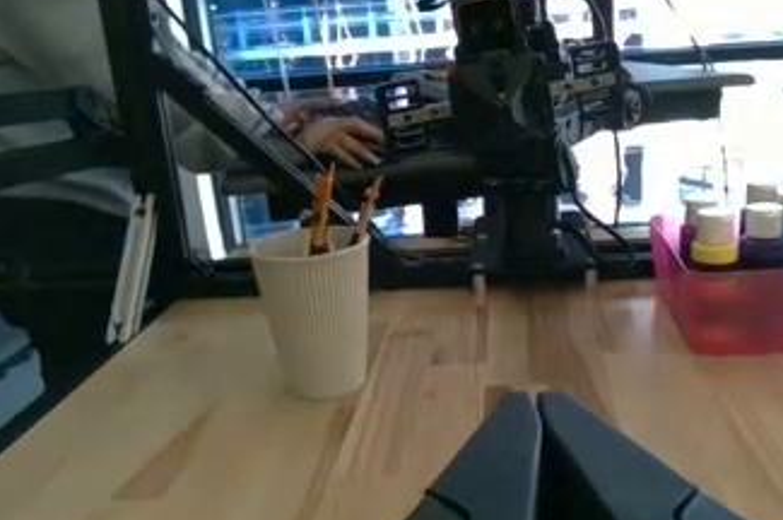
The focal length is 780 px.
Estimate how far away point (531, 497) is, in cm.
7.3
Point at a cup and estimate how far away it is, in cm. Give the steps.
Position in the image: (309, 285)
Edges: (266, 312), (367, 312)
Apparent span = 367 - 266 = 101 px
Actual span ~ 6.9 cm
Depth = focal length * actual span / apparent span = 780 * 6.9 / 101 = 53.3 cm
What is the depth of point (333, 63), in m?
3.63
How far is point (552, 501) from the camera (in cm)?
8.7
